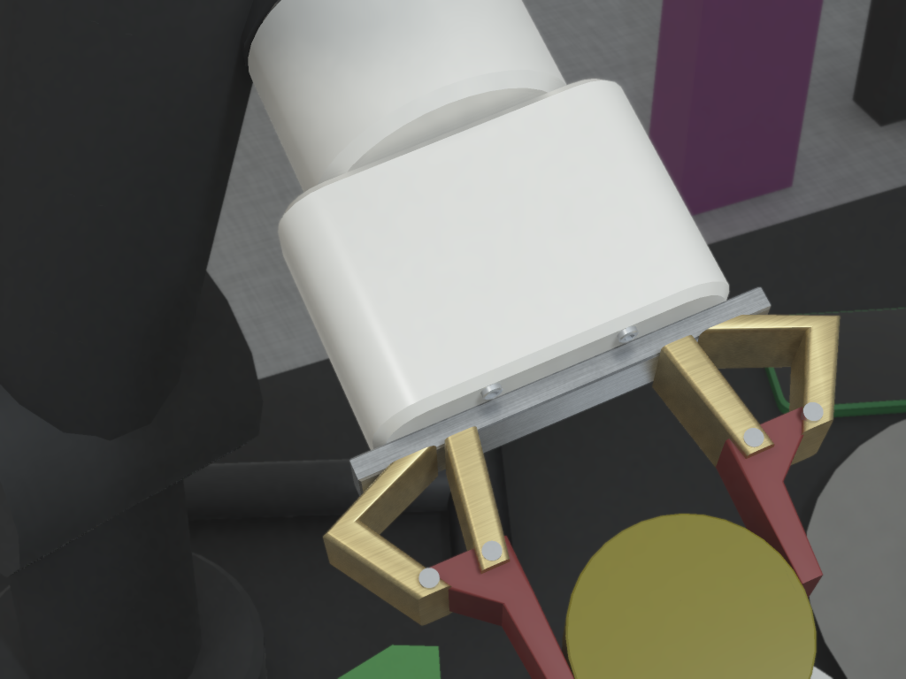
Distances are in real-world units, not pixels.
pixel [664, 96] → pixel [377, 213] length ... 170 centimetres.
pixel [377, 213] observed depth ... 44 centimetres.
sensor-to-pixel [318, 354] distance ... 199 centimetres.
pixel [21, 452] depth ... 62 centimetres.
pixel [21, 452] / pixel [879, 512] distance ... 41 centimetres.
